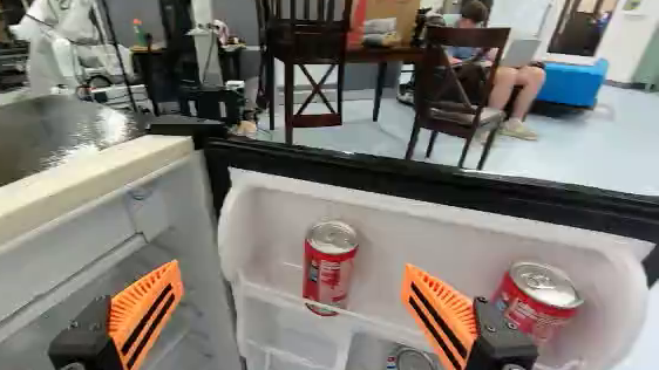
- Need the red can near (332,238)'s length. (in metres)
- About 0.090 metres
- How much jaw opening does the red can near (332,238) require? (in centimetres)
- About 5.0 centimetres
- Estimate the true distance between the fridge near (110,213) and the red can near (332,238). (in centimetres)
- About 28.7 centimetres
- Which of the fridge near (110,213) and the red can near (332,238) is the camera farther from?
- The fridge
